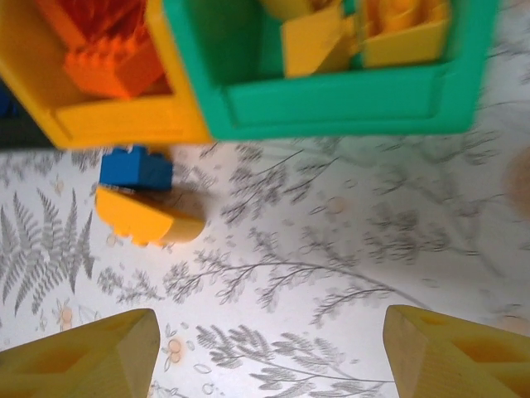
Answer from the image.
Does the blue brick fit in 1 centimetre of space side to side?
No.
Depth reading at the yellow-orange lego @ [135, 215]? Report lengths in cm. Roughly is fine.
Estimated at 18 centimetres.
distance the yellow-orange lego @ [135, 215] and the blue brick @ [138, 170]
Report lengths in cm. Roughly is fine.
3 centimetres
